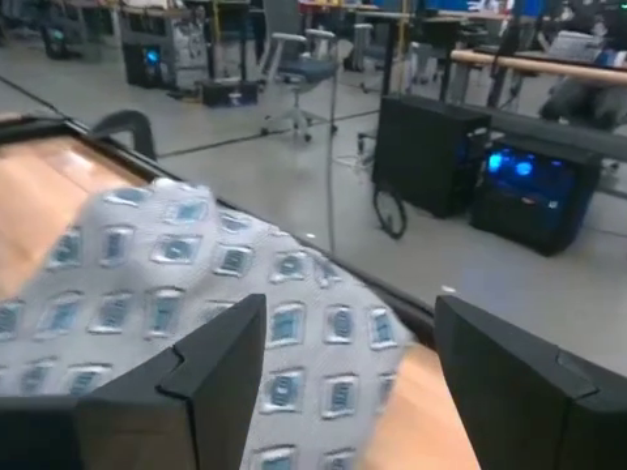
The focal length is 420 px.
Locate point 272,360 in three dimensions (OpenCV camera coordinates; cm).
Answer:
(-1.7, 5.3, 17.9)

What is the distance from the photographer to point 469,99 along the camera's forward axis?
8.747 ft

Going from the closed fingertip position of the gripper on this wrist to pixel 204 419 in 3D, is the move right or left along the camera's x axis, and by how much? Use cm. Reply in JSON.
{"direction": "left", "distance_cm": 2.7}

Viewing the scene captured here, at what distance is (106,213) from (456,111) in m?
2.315

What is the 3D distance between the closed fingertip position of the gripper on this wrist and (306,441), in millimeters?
85

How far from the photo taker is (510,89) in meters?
2.767

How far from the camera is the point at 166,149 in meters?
3.062

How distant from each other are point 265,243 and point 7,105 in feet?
14.599

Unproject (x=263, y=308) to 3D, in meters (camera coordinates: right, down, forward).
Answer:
(-0.011, 0.017, 0.097)

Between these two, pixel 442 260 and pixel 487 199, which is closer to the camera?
pixel 442 260

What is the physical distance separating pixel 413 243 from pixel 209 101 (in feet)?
8.743

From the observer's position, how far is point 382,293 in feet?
1.051

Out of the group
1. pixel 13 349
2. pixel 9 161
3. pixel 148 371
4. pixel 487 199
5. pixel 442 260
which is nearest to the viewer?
pixel 148 371

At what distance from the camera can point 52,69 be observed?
5.264 meters

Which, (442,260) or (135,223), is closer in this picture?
(135,223)

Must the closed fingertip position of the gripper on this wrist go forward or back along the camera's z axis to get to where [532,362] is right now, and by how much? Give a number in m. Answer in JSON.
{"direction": "back", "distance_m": 0.039}

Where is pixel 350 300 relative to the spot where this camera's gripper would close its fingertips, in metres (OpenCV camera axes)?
(0.007, 0.013, 0.100)

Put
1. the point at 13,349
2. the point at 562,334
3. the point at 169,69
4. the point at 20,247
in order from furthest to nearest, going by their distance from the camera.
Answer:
the point at 169,69 > the point at 562,334 > the point at 20,247 > the point at 13,349

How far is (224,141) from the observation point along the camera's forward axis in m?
3.297

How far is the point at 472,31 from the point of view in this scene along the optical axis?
268.5 cm

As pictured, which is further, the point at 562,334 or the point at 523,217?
the point at 523,217

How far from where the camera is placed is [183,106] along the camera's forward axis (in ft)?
13.687

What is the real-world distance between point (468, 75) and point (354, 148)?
1111 mm

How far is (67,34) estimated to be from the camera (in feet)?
17.157

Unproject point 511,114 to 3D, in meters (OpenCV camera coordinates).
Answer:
(1.069, -0.652, 2.278)

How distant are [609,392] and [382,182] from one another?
2.609 m

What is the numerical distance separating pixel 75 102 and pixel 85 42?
184.8cm
